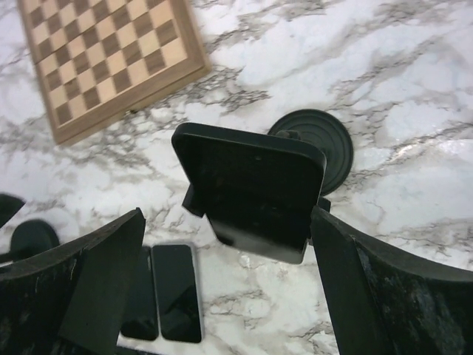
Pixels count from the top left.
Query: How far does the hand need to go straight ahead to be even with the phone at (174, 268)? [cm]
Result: 9.1 cm
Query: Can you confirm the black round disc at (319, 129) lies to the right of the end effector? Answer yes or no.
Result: yes
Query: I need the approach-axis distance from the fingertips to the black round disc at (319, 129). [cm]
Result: 19.3 cm
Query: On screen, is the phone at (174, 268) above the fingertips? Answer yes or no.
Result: no
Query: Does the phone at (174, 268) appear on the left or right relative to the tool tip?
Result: left
